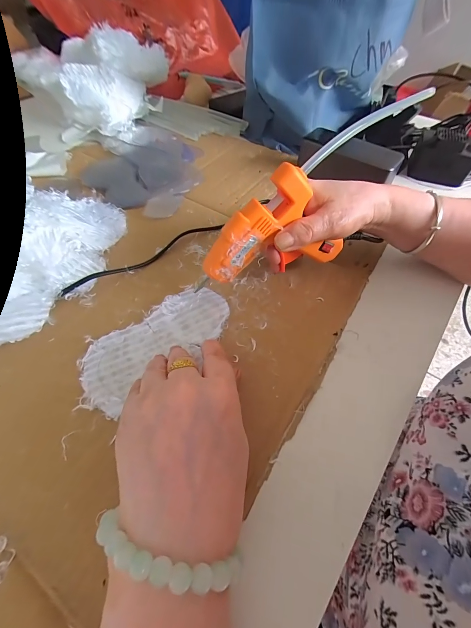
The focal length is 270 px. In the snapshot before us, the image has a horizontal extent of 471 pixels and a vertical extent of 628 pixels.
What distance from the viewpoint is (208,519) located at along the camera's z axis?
0.13 meters

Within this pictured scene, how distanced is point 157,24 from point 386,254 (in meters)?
0.73

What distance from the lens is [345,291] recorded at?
29.1 cm

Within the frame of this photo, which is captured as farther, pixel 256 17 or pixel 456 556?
pixel 256 17

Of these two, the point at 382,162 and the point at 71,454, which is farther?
the point at 382,162

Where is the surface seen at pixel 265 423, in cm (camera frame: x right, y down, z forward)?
(2.3, 8.5, 21.1)

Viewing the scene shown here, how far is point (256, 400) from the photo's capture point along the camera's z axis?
21.9 cm

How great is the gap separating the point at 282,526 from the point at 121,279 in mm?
277

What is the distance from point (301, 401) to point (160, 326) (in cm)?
14.2

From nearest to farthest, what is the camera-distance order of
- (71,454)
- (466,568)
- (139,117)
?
(466,568)
(71,454)
(139,117)

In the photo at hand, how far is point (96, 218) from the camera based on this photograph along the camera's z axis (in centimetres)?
33.1

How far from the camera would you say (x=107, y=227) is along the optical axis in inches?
12.90

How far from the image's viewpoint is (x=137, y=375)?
0.23 meters

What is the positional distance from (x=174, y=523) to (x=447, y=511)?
0.14 metres

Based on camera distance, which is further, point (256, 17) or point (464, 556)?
point (256, 17)

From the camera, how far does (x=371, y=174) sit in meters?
0.35

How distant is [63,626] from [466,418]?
0.860ft

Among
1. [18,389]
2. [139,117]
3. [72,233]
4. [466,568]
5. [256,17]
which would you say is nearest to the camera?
[466,568]

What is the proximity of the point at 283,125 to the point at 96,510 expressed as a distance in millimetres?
548

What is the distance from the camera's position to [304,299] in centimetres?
28.1

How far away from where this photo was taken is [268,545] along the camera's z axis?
0.711ft

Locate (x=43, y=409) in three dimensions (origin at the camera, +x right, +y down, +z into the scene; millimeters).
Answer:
(-152, 75, 215)

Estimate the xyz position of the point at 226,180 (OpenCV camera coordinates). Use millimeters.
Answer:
(-13, -195, 399)
